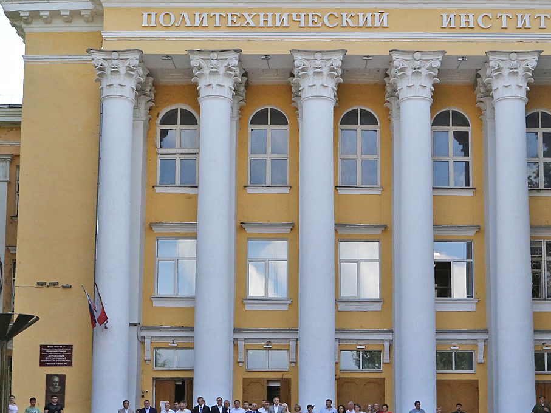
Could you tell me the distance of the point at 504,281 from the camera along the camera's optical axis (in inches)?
1096

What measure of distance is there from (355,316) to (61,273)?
8.77 metres

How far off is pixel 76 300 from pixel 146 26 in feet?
27.2

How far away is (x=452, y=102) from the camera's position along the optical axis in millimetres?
31101

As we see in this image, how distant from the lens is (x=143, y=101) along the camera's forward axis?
30.9 meters

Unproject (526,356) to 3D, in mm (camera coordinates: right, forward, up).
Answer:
(6870, 27426, -4115)

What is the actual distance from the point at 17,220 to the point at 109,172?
519cm

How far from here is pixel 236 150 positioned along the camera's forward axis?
100 ft

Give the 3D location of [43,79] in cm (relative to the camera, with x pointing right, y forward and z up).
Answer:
(-708, 3137, 388)

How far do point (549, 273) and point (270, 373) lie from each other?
29.2 feet

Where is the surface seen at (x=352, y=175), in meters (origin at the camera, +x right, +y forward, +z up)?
(2.33, 30.82, 0.93)

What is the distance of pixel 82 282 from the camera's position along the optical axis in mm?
30182

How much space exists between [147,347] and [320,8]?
11.1 metres

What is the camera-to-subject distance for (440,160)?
3073 centimetres

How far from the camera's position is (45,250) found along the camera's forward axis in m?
30.3

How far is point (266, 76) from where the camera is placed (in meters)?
31.1

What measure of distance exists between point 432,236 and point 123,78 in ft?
32.7

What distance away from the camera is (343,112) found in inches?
1224
